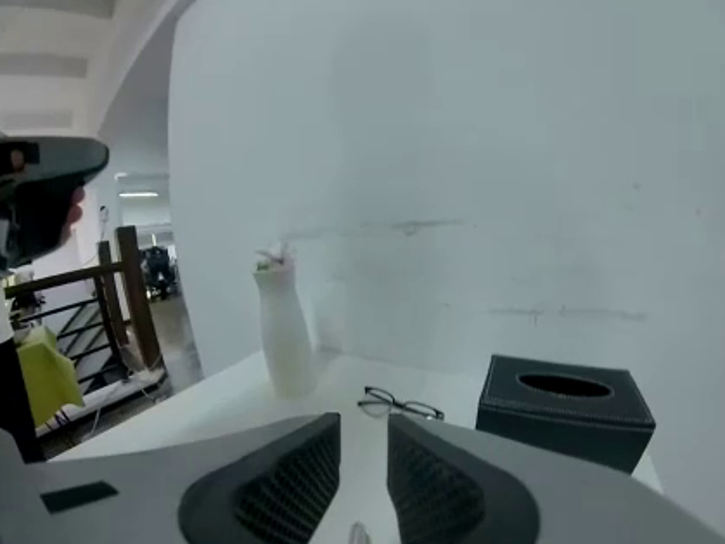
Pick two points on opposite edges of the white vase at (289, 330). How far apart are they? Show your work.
Physical size ~ 7.8 cm
Edges: (261, 336), (305, 327)
Apparent size = sqrt((305 - 261)**2 + (336 - 327)**2) = 45 px
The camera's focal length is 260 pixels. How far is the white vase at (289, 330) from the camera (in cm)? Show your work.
Distance from the camera = focal length * physical size / apparent size = 260 * 7.8 / 45 = 45.1 cm
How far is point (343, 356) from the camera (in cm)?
60.1
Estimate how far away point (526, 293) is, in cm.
39.2
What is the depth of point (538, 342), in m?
0.40
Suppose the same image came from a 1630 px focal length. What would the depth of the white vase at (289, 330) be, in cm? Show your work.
Distance from the camera = focal length * physical size / apparent size = 1630 * 7.8 / 45 = 282.5 cm
